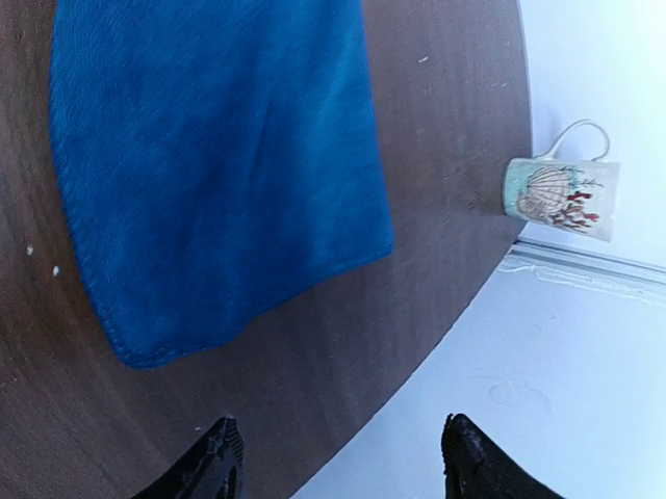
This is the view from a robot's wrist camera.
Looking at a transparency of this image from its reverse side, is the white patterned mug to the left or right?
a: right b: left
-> b
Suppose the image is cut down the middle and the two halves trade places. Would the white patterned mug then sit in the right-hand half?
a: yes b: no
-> b
